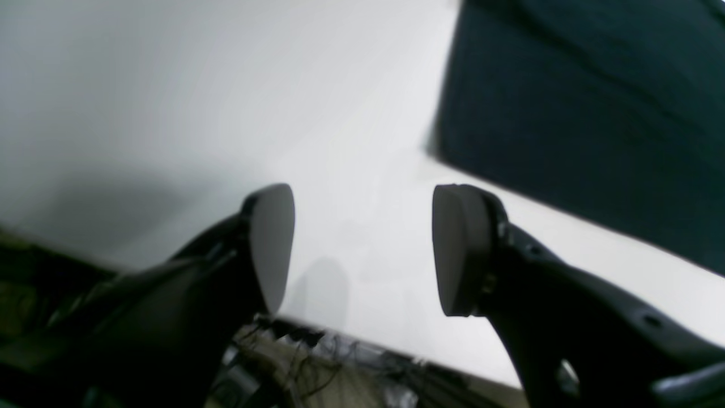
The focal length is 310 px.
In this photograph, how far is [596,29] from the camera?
0.279 metres

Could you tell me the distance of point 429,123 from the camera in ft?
0.697

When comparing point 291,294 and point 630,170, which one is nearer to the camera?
point 291,294

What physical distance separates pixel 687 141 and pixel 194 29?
15.63 inches

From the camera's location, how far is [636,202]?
0.748 ft

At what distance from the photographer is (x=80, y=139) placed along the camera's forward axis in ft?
0.540

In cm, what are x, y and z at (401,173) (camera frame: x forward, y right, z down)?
(19.7, 2.1, -2.1)

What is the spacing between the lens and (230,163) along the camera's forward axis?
17.7 centimetres

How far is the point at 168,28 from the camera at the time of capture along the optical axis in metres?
0.195

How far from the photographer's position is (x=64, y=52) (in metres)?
0.177

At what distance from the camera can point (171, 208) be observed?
0.537 feet

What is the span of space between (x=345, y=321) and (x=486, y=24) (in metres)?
0.254

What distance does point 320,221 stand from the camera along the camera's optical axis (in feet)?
0.582

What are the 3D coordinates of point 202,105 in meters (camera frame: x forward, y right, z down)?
(0.184, -0.100, -0.061)

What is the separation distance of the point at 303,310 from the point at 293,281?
1.6 cm

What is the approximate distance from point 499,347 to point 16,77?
0.313 metres

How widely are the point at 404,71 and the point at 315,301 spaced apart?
6.63 inches

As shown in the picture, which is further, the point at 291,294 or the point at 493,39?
the point at 493,39

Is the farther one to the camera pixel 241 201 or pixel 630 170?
pixel 630 170

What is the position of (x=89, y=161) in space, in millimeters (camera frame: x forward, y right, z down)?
(162, -149, -24)

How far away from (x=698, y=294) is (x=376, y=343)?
0.778 feet
